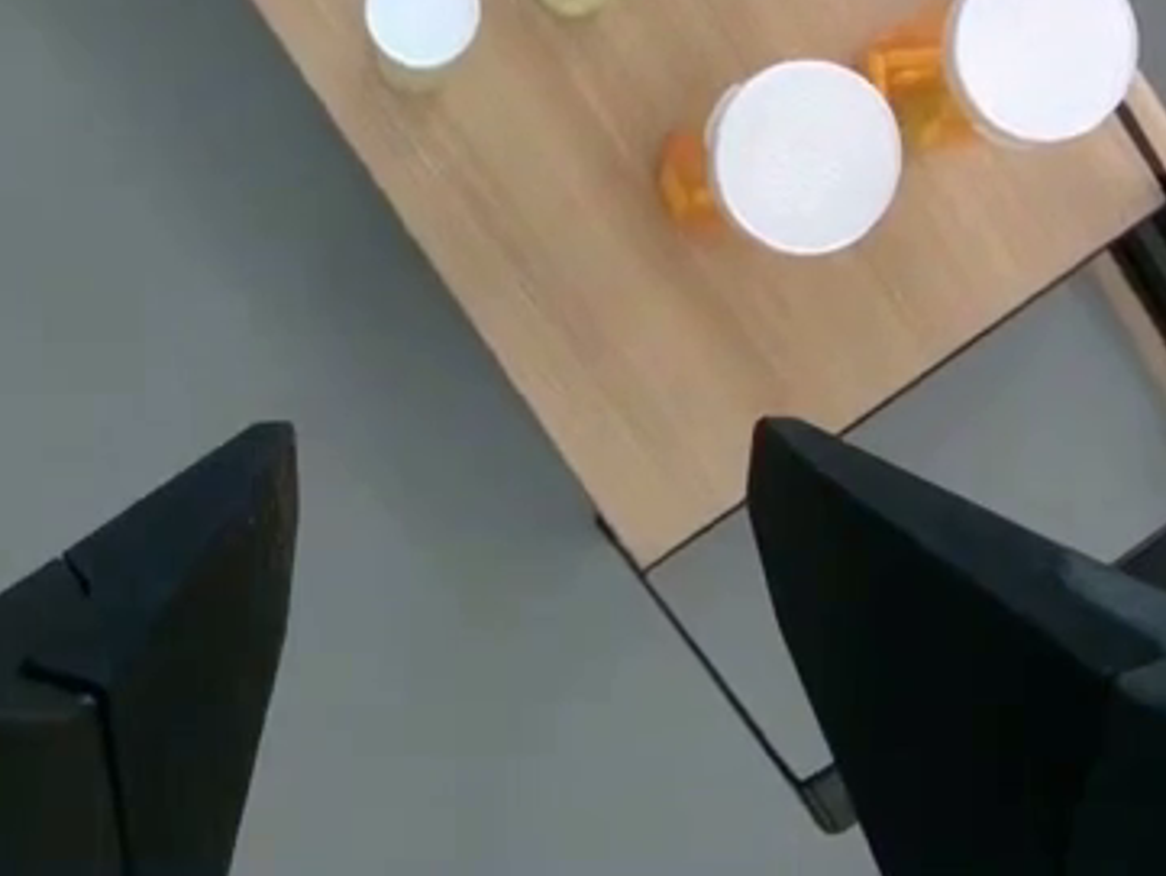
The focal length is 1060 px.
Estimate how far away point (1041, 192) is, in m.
0.313
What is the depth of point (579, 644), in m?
0.359
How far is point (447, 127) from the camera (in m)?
0.303
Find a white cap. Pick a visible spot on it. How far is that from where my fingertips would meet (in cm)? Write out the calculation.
Where the fingertips would meet: at (549, 482), depth ≈ 10.9 cm
White cap: at (1041, 33), depth ≈ 24.4 cm
Ahead = object depth - fingertip depth = 24.4 - 10.9 = 13.5 cm
Right of the fingertips ≈ 12.8 cm
Down from the fingertips ≈ -8.1 cm
Total distance = sqrt(ahead^2 + right^2 + down^2) = sqrt(13.5^2 + 12.8^2 + (-8.1)^2) = 20.3 cm
